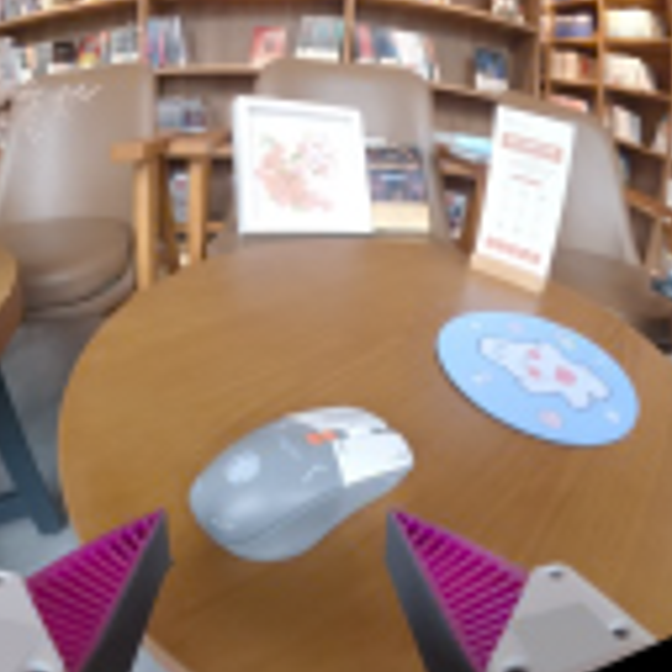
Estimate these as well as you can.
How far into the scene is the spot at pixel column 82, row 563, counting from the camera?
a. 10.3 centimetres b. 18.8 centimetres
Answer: a
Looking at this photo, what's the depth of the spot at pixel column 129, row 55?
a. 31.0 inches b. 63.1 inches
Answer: b
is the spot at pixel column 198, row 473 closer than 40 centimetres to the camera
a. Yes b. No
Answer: a
